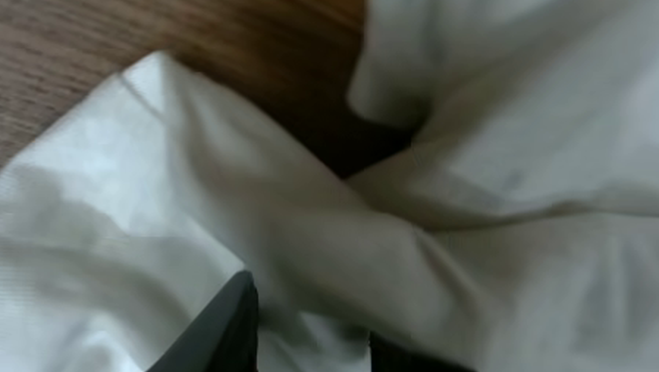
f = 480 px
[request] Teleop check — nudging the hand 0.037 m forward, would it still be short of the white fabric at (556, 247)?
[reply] Nope
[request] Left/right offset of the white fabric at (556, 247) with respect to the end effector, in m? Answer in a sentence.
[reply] It's 0.059 m right.
